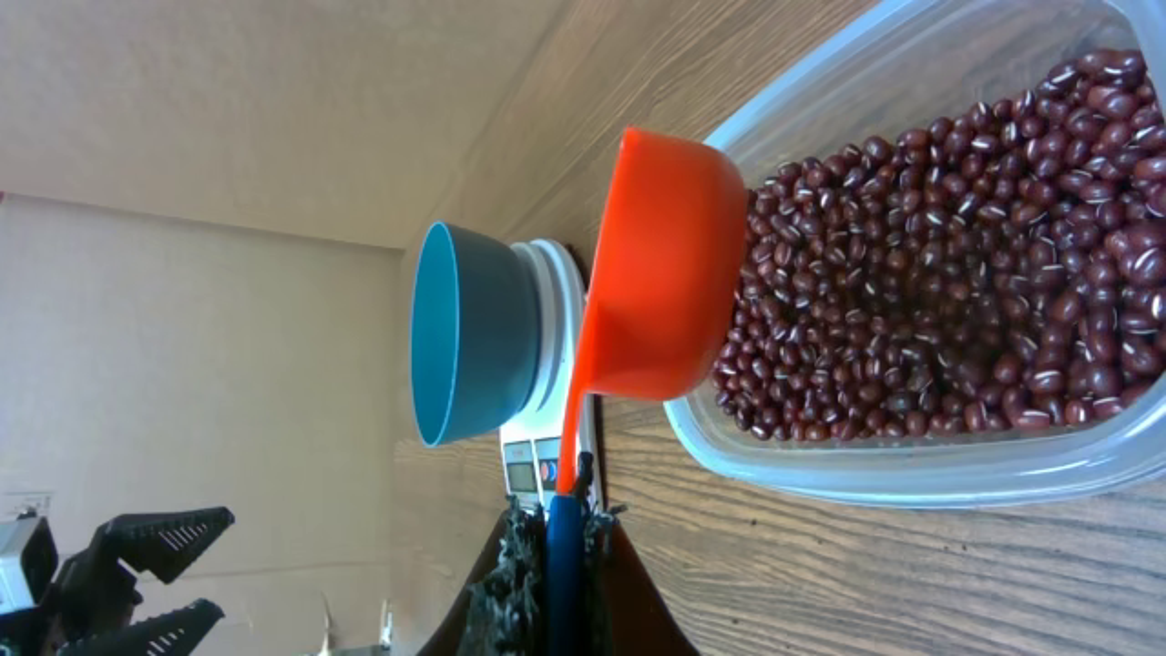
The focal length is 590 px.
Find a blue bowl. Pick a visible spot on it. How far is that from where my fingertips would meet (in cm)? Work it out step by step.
Where the fingertips would meet: at (577, 543), depth ≈ 9.5 cm
Blue bowl: at (476, 301), depth ≈ 37.5 cm
Ahead = object depth - fingertip depth = 37.5 - 9.5 = 28.0 cm
Right of the fingertips ≈ -6.4 cm
Down from the fingertips ≈ -5.0 cm
Straight-line distance = √(ahead² + right² + down²) = √(28.0² + (-6.4)² + (-5.0)²) = 29.2 cm
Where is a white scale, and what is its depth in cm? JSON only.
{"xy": [532, 430], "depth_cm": 46.4}
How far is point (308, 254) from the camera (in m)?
1.14
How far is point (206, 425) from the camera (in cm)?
102.2
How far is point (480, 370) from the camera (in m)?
0.38
